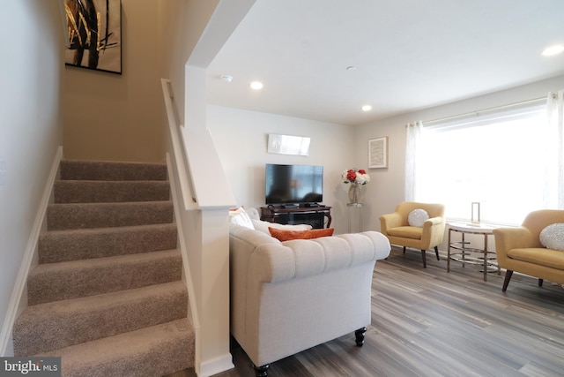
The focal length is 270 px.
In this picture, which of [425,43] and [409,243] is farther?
[409,243]

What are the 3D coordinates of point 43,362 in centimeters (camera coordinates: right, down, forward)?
(-119, 86, 133)

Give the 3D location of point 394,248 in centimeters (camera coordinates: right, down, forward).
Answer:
(205, 109, 488)

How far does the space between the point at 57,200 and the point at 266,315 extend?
198cm

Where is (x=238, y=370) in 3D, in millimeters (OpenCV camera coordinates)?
(-263, 1096, 1613)

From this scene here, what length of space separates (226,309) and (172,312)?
1.30 feet

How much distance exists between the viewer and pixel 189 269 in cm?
183

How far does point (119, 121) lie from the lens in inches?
132

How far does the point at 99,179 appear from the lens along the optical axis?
2609 millimetres

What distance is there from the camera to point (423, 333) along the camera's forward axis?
2.05 meters

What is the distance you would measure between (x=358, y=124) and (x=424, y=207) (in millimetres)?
2337

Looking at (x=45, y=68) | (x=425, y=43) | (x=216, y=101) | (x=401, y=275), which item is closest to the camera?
(x=45, y=68)

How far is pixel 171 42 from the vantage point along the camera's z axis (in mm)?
2531

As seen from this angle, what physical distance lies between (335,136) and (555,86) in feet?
10.7

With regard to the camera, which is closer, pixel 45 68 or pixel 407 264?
pixel 45 68

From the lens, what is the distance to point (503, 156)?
3750 millimetres

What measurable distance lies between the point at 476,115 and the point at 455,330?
126 inches

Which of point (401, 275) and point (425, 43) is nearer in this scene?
point (425, 43)

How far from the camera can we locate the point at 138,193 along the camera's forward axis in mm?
2484

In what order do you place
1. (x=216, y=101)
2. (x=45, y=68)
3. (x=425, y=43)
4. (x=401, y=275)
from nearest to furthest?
(x=45, y=68)
(x=425, y=43)
(x=401, y=275)
(x=216, y=101)

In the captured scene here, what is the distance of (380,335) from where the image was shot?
2006 mm

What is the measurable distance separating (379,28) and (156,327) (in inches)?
109

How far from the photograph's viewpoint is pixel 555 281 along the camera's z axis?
2.46 m
